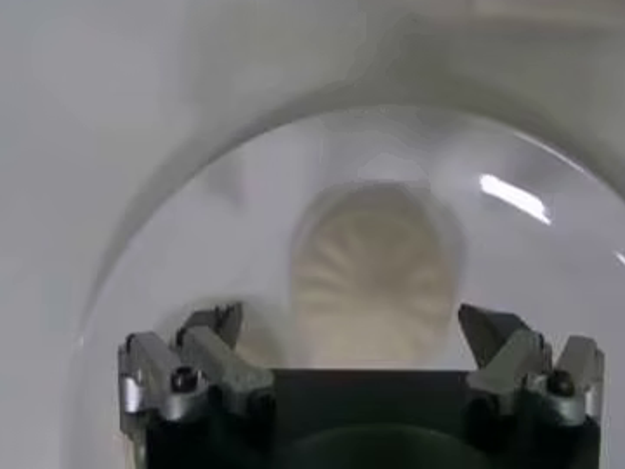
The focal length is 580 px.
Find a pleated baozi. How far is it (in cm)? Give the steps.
Pixel: (372, 277)
Opposite edges: (290, 276), (455, 276)
Size in the image = 455 − 290 = 165 px
Real size ≈ 7.8 cm
Distance from the camera = focal length × real size / size in the image = 580 × 7.8 / 165 = 27.4 cm
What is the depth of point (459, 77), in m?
0.305
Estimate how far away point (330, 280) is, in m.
0.257
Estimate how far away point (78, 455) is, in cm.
26.4
